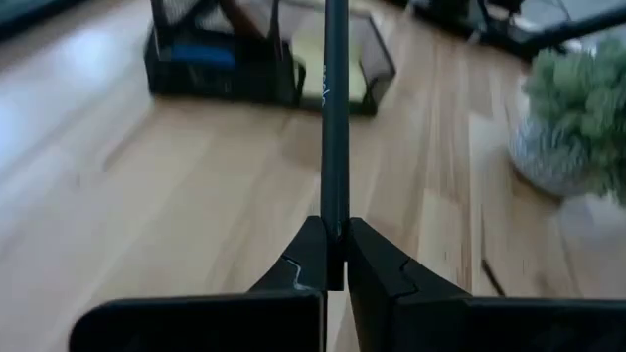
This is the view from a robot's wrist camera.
What is the depth value of the barrel seen at (335, 221)? -> roughly 9.9 cm
What distance is the pen seen at (335, 106) from the camera at? -> roughly 11.2 cm
For my depth test, please say which of point (403, 306) and point (391, 217) is the farther object. -> point (391, 217)
Using depth, how far is the barrel seen at (335, 221) from point (391, 217)? -> roughly 16.2 cm
How far off is the black caddy seen at (256, 58) from whoever took this picture? -> roughly 28.0 cm
Compute the depth of point (98, 88) in camera coordinates. -> roughly 25.7 cm
Depth to point (163, 105), please. -> roughly 26.2 cm
